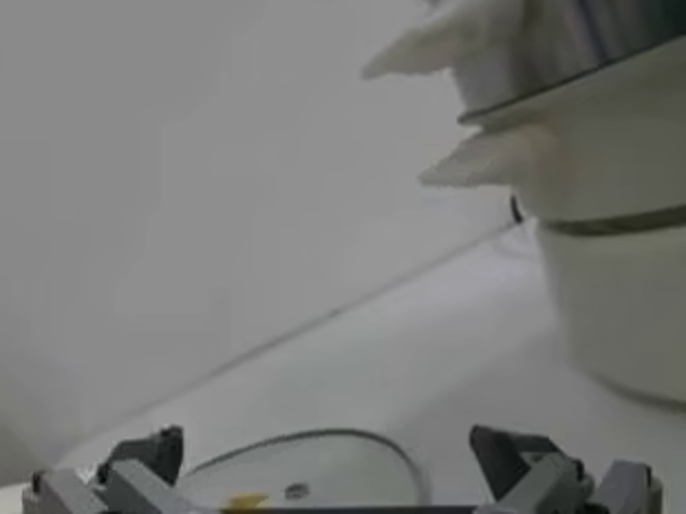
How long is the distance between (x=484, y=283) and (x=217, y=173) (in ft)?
0.962

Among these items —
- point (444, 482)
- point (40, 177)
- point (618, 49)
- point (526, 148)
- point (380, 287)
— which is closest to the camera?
point (618, 49)

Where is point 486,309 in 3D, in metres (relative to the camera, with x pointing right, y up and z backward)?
(0.113, -0.042, -0.587)

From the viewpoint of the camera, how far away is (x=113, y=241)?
2.420 feet

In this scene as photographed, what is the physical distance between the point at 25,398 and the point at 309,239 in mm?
345

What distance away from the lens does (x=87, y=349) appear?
0.745 metres

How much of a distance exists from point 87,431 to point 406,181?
43.3cm

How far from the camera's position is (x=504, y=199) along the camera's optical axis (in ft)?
2.627

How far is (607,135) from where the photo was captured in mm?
278

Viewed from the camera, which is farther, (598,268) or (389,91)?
(389,91)

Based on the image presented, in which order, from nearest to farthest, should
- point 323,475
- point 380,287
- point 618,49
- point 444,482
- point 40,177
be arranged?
point 618,49
point 444,482
point 323,475
point 40,177
point 380,287

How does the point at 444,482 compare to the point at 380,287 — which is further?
the point at 380,287

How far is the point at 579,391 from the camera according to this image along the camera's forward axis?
0.388 meters

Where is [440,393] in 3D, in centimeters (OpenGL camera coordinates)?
(6.1, -8.7, -46.5)

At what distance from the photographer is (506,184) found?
0.319m

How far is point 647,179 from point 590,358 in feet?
0.368

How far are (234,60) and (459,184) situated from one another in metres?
0.473

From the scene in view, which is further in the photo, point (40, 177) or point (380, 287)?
point (380, 287)

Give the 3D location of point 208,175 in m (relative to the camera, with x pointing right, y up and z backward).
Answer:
(-0.140, 0.084, -0.746)

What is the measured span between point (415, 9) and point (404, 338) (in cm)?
36.0

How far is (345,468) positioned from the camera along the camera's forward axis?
0.416m

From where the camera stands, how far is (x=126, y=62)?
72.0cm

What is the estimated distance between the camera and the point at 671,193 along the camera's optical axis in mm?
272
